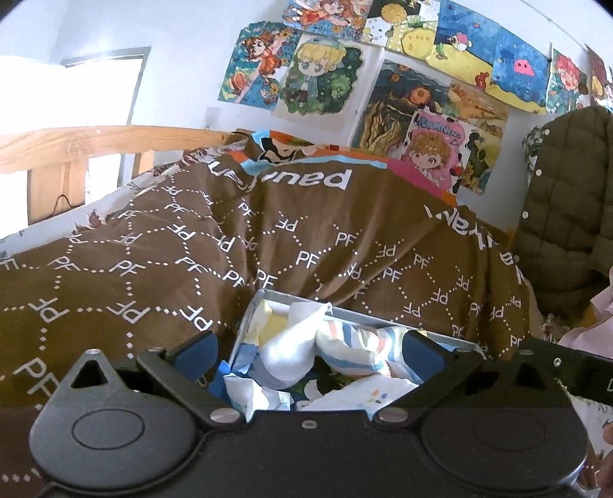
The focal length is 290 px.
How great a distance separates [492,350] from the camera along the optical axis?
383mm

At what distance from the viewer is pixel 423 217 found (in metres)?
0.542

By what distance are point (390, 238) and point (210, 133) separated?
577 mm

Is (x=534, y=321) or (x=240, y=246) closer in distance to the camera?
(x=240, y=246)

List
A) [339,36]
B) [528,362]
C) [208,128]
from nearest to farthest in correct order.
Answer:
[528,362]
[339,36]
[208,128]

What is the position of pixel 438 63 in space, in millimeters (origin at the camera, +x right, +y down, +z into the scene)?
(463, -725, 772)

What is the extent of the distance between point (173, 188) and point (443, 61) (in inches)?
39.06

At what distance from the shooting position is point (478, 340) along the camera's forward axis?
43.1cm

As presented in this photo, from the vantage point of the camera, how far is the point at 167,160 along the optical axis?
2.021 ft

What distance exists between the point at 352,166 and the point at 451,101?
590 mm

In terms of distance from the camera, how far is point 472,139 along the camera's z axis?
848 mm

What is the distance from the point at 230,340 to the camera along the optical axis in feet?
0.961

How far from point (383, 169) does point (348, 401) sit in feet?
1.707

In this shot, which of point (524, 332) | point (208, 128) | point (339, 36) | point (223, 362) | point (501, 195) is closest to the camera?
point (223, 362)

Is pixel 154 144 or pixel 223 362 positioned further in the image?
pixel 154 144

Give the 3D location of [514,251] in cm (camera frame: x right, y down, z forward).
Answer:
(59.3, -3.8, 67.9)

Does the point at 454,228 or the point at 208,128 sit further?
the point at 208,128

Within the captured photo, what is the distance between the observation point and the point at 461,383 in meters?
0.070

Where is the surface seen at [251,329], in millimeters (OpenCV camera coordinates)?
(-62, 70, 298)

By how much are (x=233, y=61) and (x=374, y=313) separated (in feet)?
3.530

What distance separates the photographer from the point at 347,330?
0.343 meters

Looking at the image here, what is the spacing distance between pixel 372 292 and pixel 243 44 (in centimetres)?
106.7

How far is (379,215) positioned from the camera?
0.516m
